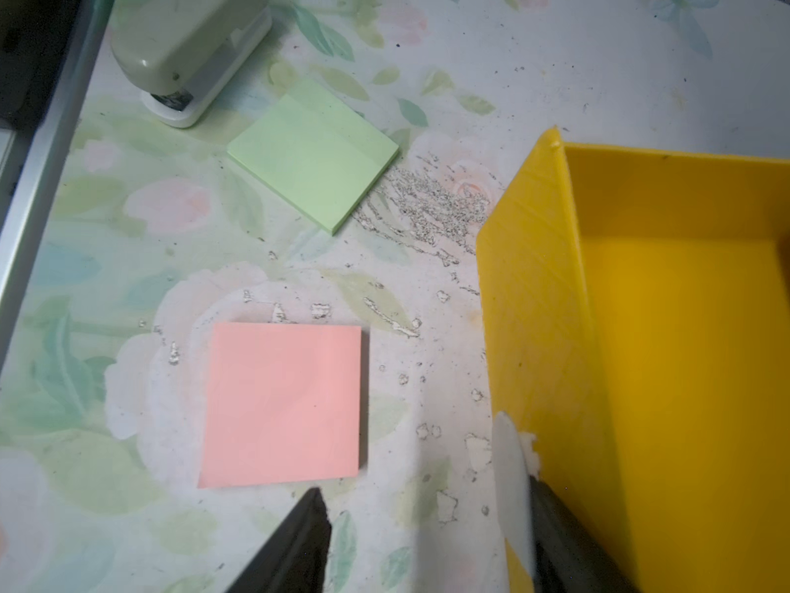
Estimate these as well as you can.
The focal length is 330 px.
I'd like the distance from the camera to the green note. roughly 21.6 centimeters
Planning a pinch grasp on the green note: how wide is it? roughly 8.1 centimeters
